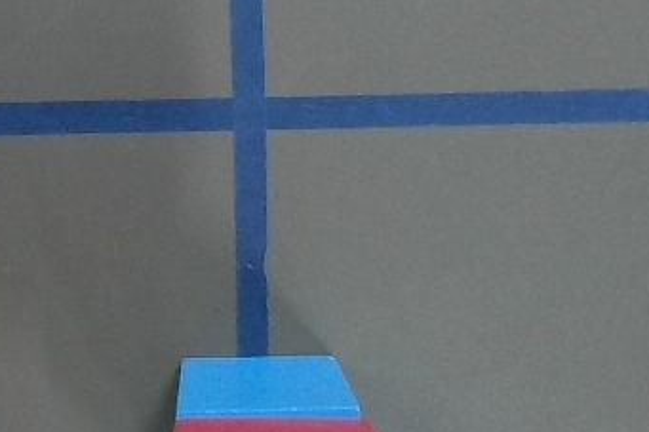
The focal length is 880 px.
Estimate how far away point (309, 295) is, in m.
0.28
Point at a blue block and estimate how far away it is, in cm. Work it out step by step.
Pixel: (217, 387)
Opposite edges: (179, 387), (349, 387)
Apparent span = 349 - 179 = 170 px
Actual span ≈ 4.8 cm
Distance from the camera = focal length · actual span / apparent span = 880 · 4.8 / 170 = 24.8 cm
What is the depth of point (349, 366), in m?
0.28
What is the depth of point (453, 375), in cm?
28.3
